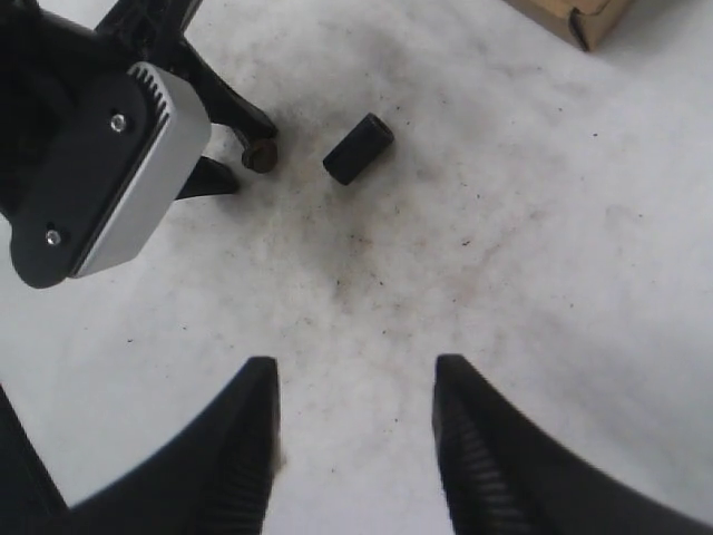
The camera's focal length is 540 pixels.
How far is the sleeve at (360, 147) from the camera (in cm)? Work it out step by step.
Physical size ≈ 3.6 cm
Edges: (332, 176), (385, 123)
Apparent size = sqrt((385 - 332)^2 + (176 - 123)^2) = 75 px
Depth = focal length * physical size / apparent size = 540 * 3.6 / 75 = 25.9 cm
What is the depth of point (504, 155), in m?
0.244
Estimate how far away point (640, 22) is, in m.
0.221
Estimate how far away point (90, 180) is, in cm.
15.4
